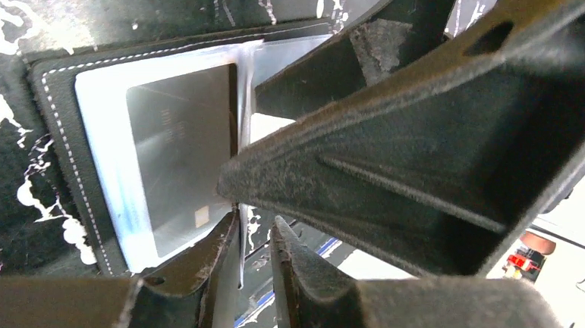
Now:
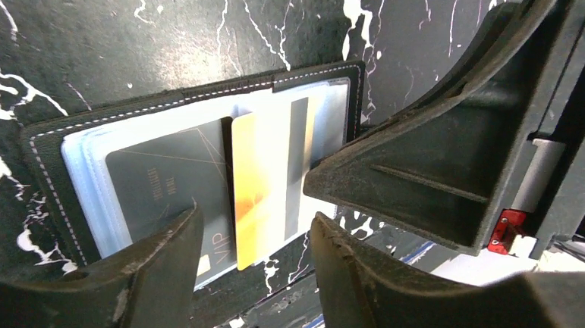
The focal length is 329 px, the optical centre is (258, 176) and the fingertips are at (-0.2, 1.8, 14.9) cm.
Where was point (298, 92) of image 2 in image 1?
[284, 44]
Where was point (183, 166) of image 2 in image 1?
[194, 110]
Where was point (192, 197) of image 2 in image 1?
[199, 144]
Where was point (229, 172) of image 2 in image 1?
[233, 121]
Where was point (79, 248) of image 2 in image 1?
[88, 205]
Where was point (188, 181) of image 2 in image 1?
[197, 126]
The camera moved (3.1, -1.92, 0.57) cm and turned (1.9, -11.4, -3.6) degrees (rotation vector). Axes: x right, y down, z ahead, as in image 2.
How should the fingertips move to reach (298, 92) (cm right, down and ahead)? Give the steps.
Match in image 1: (284, 44)
Lens distortion: small
With the camera's turn undone = (284, 44) rotated by (-1.9, 11.4, 3.6) degrees = (359, 56)
Parallax in x = 359 - 298 = 61 px
Pixels from centre = 359 - 258 = 101 px
Depth = (focal length × move right - pixels from centre × move ahead) / parallax = (329 × 3.1 - 101 × 0.57) / 61 = (1019.9 - 57.57) / 61 = 962.33 / 61 = 15.8 cm
Right of the camera = (x - centre x) × depth / focal length = (298 - 258) × 15.8 / 329 = 1.9 cm
Down from the camera = (y - centre y) × depth / focal length = (92 - 176) × 15.8 / 329 = -4.0 cm
From the fingertips = (right, down, depth) - fingertips = (1.9, -4.0, 15.8) - (-0.2, 1.8, 14.9) = (2.1, -5.8, 0.9) cm
Between the fingers? no
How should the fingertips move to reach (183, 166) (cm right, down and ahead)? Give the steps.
Match in image 1: (194, 110)
Lens distortion: small
With the camera's turn undone = (194, 110) rotated by (-1.9, 11.4, 3.6) degrees = (264, 121)
Parallax in x = 264 - 183 = 81 px
Pixels from centre = 264 - 258 = 6 px
Depth = (focal length × move right - pixels from centre × move ahead) / parallax = (329 × 3.1 - 6 × 0.57) / 81 = (1019.9 - 3.42) / 81 = 1016.48 / 81 = 12.5 cm
Right of the camera = (x - centre x) × depth / focal length = (183 - 258) × 12.5 / 329 = -2.8 cm
Down from the camera = (y - centre y) × depth / focal length = (166 - 176) × 12.5 / 329 = -0.4 cm
From the fingertips = (right, down, depth) - fingertips = (-2.8, -0.4, 12.5) - (-0.2, 1.8, 14.9) = (-2.6, -2.2, -2.4) cm
Between the fingers? no
